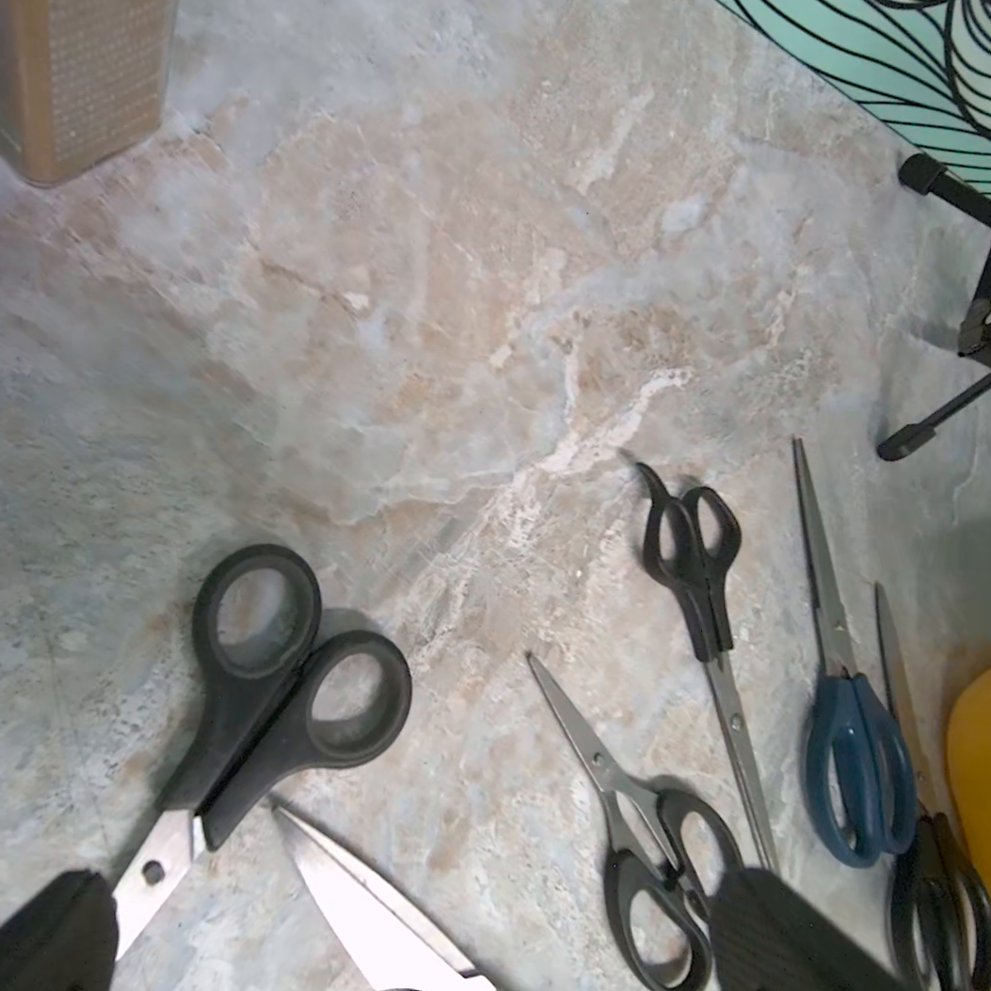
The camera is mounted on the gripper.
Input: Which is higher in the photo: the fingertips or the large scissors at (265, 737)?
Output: The large scissors at (265, 737).
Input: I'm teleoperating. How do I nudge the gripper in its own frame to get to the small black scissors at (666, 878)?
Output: 0.087 m to the right, 0.106 m down and 0.083 m forward.
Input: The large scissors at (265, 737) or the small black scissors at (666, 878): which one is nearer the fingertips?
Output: The large scissors.
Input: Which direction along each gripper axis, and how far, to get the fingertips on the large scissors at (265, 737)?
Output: 0.037 m to the left, 0.024 m down and 0.058 m forward.
